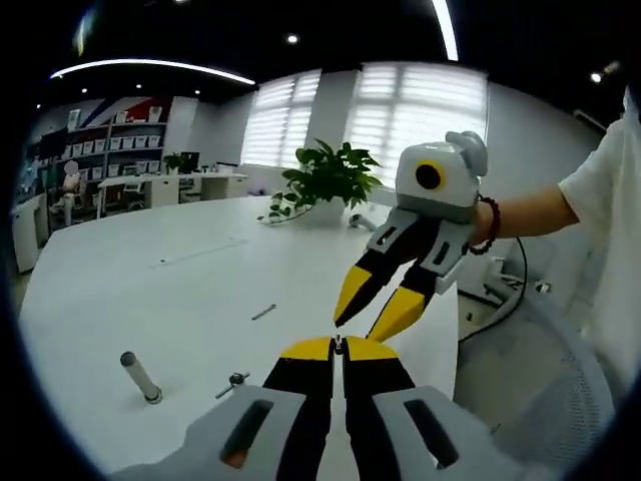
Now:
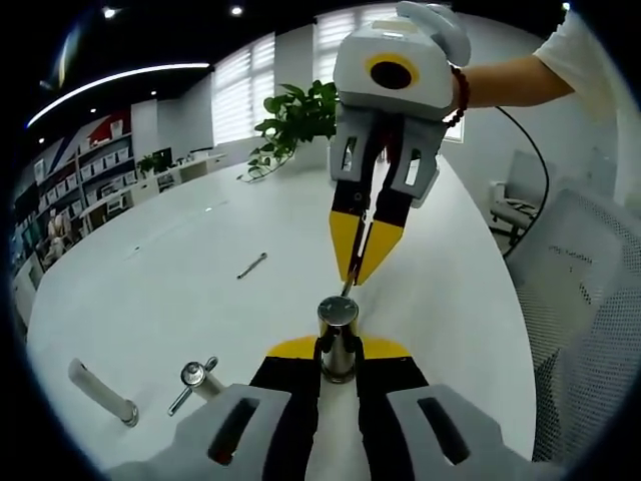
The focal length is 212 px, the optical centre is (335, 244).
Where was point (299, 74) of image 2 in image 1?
[334, 118]
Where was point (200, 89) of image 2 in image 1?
[241, 104]
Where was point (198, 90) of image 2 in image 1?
[238, 104]
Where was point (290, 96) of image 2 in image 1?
[321, 153]
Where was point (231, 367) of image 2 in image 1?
hidden
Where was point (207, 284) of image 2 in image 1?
[228, 317]
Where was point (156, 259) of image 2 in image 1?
[182, 279]
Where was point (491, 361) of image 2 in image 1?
hidden
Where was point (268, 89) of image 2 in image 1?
[303, 125]
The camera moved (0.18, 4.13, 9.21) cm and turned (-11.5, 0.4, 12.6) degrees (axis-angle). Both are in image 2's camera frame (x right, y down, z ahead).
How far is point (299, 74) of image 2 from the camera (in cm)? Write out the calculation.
Match in image 1: (334, 118)
Lens distortion: too large to triangulate
Depth by eye ~ 203.9 cm
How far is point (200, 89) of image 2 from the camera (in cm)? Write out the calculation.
Match in image 1: (241, 104)
Lens distortion: too large to triangulate
Depth by eye ~ 281.8 cm
